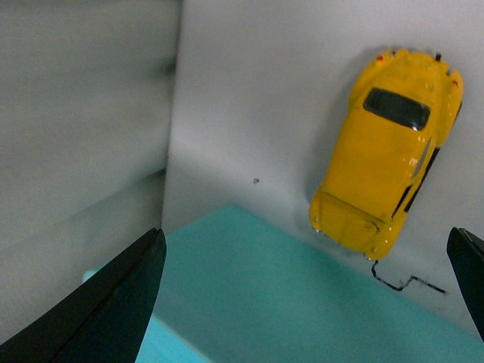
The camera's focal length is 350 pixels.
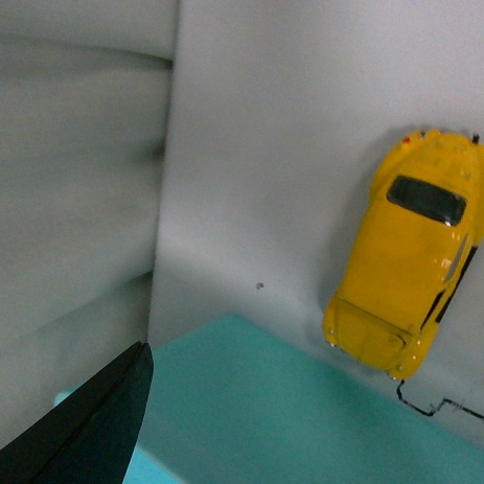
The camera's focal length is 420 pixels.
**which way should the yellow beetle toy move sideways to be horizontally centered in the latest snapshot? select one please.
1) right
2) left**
2

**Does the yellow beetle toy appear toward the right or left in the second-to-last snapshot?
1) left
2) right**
2

